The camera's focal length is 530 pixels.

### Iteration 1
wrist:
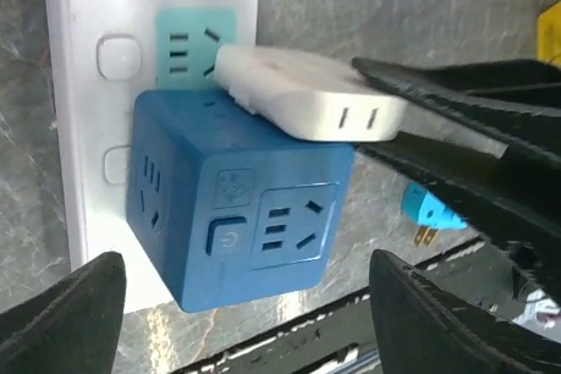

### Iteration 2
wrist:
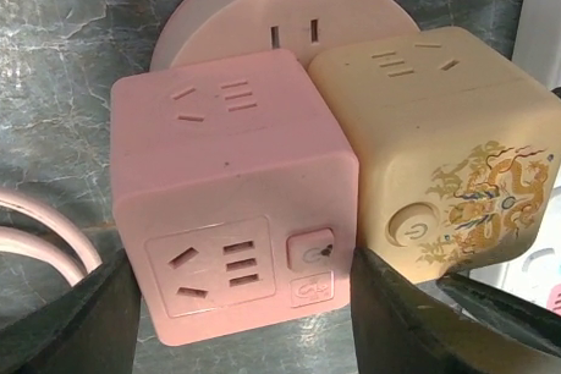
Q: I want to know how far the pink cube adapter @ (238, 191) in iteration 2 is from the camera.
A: 12.2 cm
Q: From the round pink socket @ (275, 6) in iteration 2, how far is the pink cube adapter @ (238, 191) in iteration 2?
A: 6.6 cm
